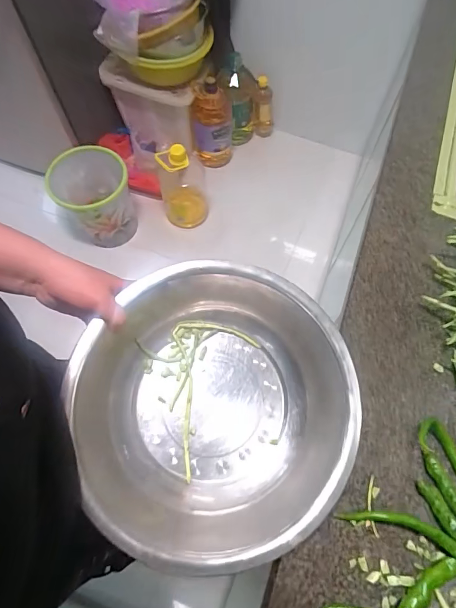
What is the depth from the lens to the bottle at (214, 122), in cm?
141.7
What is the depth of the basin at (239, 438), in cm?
44.1
